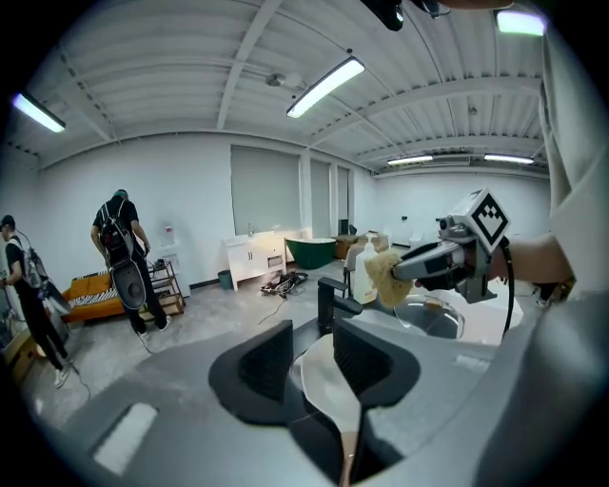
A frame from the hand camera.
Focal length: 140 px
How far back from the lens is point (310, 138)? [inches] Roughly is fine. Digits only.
104
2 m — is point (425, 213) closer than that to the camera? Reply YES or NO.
NO
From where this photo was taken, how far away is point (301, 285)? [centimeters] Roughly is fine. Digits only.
231
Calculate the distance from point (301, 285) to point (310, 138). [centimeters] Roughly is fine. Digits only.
301
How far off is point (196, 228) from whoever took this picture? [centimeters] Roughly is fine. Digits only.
202
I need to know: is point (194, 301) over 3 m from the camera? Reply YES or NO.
NO
